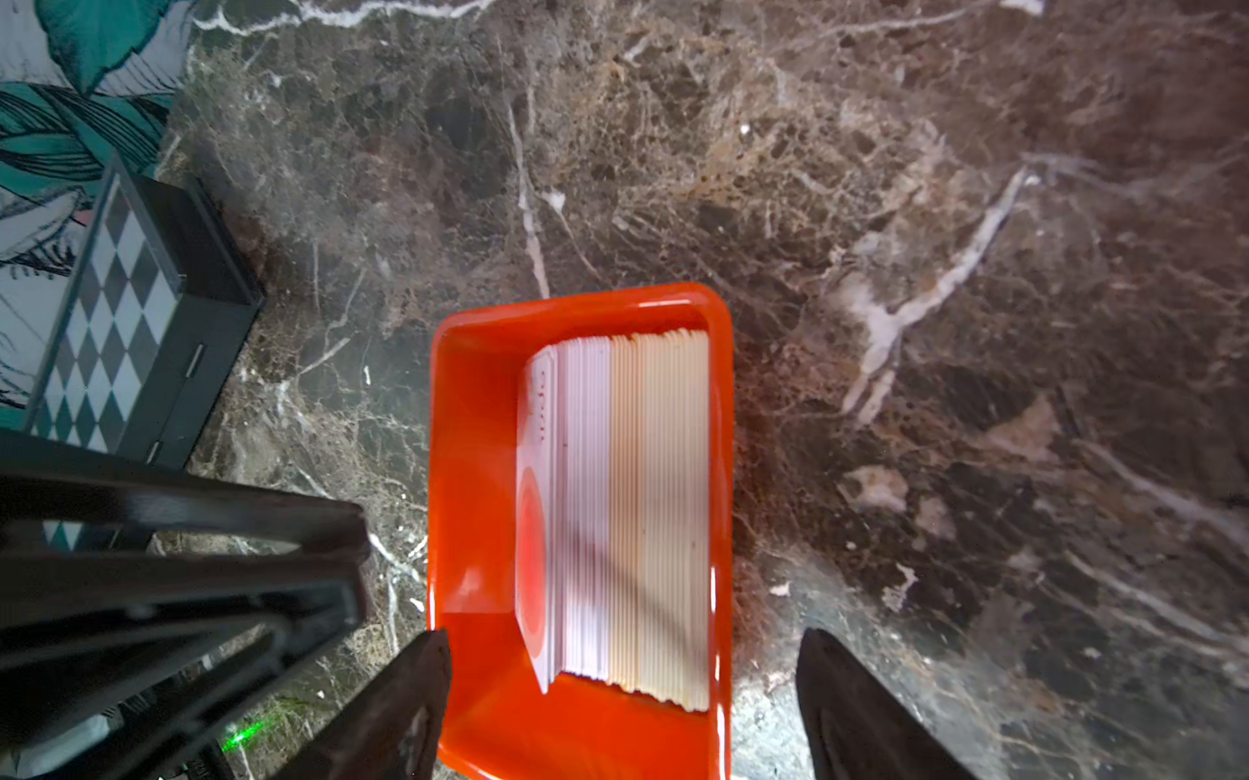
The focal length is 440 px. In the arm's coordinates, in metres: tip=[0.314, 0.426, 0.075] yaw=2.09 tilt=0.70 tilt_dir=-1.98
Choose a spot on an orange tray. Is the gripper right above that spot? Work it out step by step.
Orange tray: pixel (473, 440)
Going straight down, the gripper lands at: (647, 624)
Error right in the image ≈ -0.065 m
Error up in the image ≈ 0.043 m
Image right, in the arm's axes = (cos(yaw), sin(yaw)) = (cos(2.09), sin(2.09)) = (-0.496, 0.868)
Image up, in the arm's axes = (-sin(yaw), cos(yaw)) = (-0.868, -0.496)
Move = error right * image right + error up * image up = -0.065 * (-0.496, 0.868) + 0.043 * (-0.868, -0.496) = (-0.005, -0.078) m
Goal = tip + move = (0.314, 0.426) + (-0.005, -0.078) = (0.309, 0.348) m
Distance to move = sqrt((-0.005)^2 + (-0.078)^2) = 0.078 m
Lined up (within 0.02 m)? 0.078 >= 0.02, so no
